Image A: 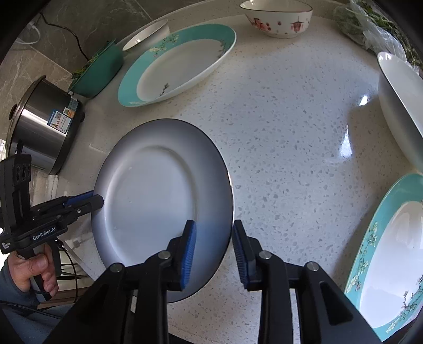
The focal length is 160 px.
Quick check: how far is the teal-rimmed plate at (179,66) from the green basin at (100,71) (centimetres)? 30.1
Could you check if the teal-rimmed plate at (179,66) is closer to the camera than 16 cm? No.
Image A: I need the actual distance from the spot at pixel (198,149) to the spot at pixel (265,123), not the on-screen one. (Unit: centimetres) 6.8
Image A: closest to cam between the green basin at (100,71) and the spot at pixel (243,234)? spot at pixel (243,234)
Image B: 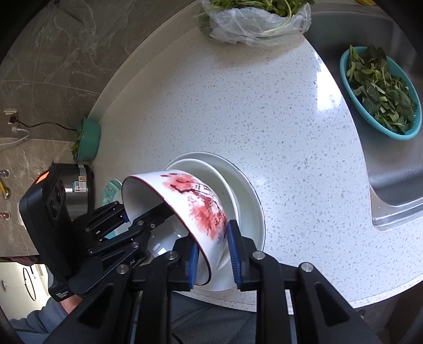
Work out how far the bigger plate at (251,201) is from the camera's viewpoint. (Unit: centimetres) 15.4
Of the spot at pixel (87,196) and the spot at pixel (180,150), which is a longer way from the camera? spot at pixel (87,196)
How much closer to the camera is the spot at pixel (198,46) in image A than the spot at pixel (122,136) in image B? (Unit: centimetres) 17.8
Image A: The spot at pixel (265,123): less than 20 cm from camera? Yes.
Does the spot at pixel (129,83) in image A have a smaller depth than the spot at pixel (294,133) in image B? No.
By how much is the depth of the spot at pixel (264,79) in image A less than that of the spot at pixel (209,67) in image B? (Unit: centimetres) 7.4
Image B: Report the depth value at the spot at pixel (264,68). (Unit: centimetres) 17.3
